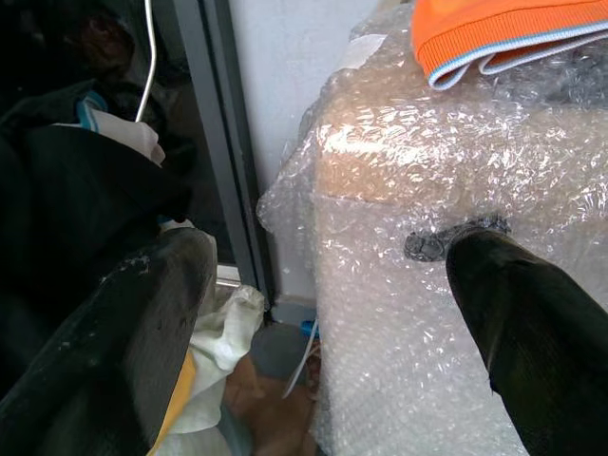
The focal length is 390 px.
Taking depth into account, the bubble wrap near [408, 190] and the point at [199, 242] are 14.0 cm apart.
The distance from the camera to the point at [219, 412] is 35.1 cm.
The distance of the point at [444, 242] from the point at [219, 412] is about 26.4 cm.
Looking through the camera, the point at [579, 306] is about 6.4 cm away.
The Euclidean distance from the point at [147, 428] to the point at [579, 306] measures 7.6 cm.
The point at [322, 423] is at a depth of 35.9 cm.
